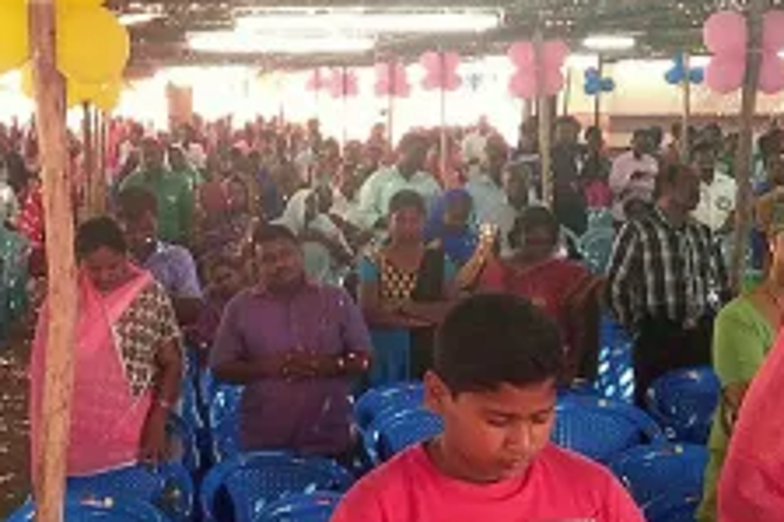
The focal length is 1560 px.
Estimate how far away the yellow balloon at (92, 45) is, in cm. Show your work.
Edges: (92, 7), (92, 84)
Real size ≈ 25.1 cm
Size in pixels = 84 - 7 = 77 px
Depth = focal length × real size / size in pixels = 1560 × 25.1 / 77 = 508.5 cm
